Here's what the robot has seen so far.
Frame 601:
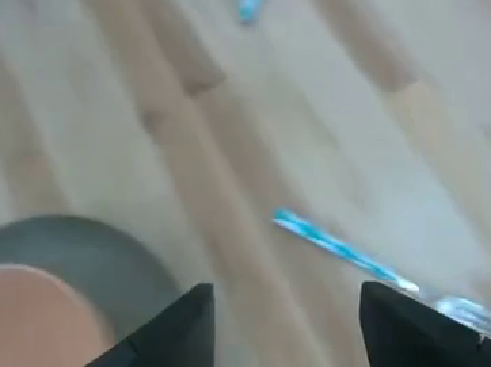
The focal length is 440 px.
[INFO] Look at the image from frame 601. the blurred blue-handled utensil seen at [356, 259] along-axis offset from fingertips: 7.3 inches.
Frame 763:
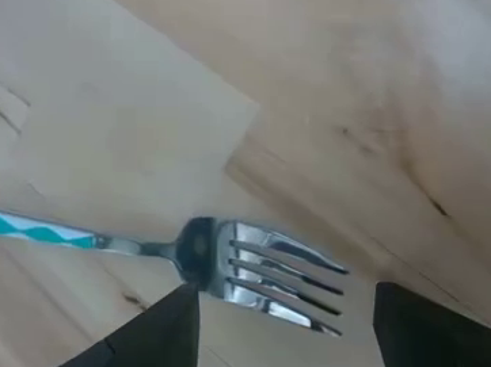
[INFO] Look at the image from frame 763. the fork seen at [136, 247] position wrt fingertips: 1.8 inches to the left, 0.0 inches up, 1.1 inches forward.
